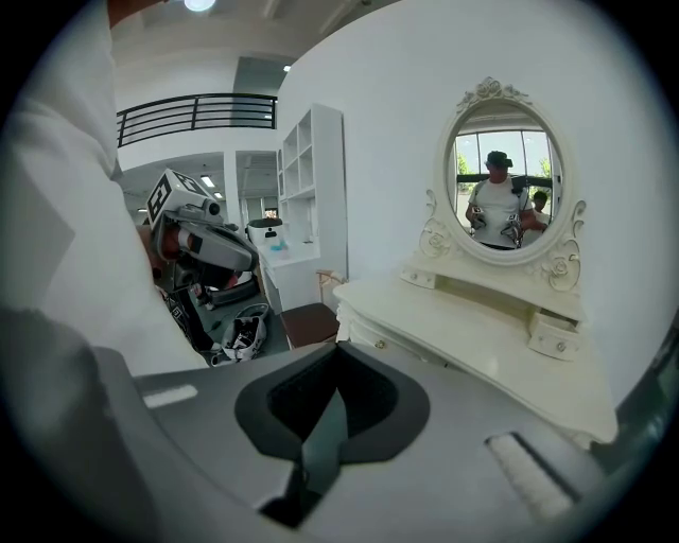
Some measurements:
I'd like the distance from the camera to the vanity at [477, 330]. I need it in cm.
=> roughly 36.1 cm
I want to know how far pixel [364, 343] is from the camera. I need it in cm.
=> roughly 55.6 cm
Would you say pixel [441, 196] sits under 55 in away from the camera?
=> yes
